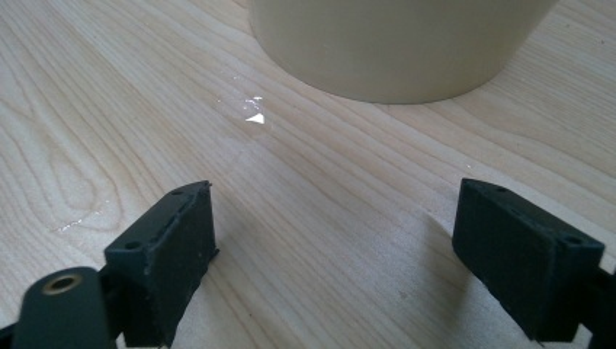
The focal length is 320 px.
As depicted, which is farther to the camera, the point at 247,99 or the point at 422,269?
the point at 247,99

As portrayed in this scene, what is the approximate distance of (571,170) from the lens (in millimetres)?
117

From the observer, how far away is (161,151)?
0.119 meters

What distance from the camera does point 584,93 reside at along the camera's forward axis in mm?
135

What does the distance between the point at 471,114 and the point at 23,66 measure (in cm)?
19.7

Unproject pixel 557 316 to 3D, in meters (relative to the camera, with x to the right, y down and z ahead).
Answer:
(0.049, 0.028, 0.061)

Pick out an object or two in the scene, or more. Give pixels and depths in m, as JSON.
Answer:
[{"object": "cream container", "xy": [392, 44], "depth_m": 0.104}]

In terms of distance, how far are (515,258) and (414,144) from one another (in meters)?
0.061

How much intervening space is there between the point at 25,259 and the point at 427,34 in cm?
14.7

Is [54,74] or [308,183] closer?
[308,183]

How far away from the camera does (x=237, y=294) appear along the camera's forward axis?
9.5cm

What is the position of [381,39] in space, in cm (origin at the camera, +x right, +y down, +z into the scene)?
(2.5, -4.5, 10.4)

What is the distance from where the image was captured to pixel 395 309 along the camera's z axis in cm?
9.3

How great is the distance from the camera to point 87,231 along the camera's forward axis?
0.341 feet

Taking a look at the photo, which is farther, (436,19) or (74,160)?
(74,160)

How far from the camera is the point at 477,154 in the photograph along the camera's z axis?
0.393 feet

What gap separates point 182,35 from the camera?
15.1cm

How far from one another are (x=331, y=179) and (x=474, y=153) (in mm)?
56
